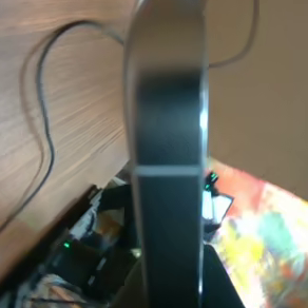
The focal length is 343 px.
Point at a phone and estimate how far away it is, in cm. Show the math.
Pixel: (166, 129)
Opposite edges: (130, 138), (207, 138)
Size in the image = 207 − 130 = 77 px
Real size ≈ 1.1 cm
Depth = focal length × real size ÷ size in the image = 343 × 1.1 ÷ 77 = 4.9 cm
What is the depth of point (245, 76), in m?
0.875
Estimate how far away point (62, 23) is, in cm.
31.7
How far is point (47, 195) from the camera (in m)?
0.468
